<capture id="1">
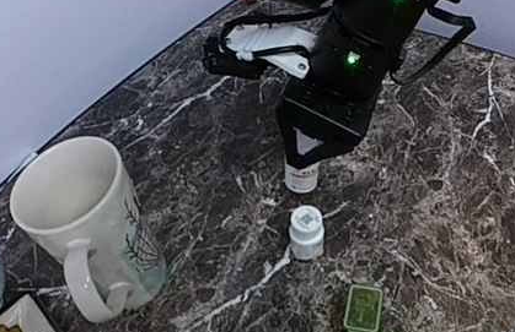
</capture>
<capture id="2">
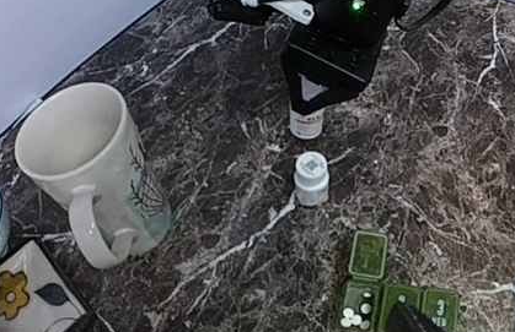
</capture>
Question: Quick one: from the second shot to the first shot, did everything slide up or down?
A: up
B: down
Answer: B

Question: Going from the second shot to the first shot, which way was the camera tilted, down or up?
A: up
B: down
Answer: A

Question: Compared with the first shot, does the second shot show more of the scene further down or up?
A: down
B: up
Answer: A

